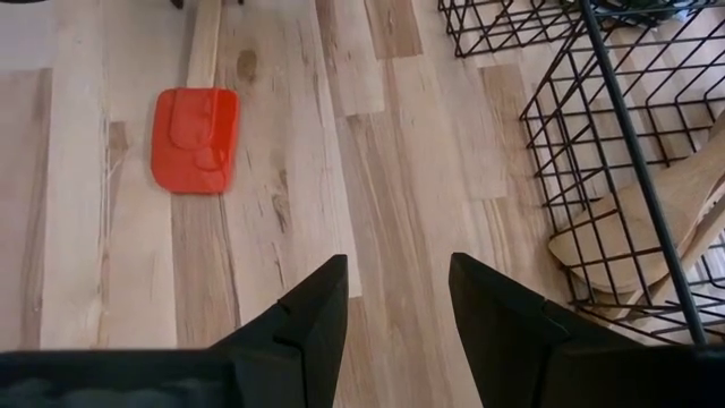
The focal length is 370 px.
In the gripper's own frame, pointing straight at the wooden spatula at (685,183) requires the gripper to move down.
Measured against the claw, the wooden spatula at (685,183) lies right.
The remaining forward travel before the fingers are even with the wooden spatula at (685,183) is 15.0 centimetres.
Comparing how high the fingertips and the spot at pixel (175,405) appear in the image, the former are higher.
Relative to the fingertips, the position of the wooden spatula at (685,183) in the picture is higher.
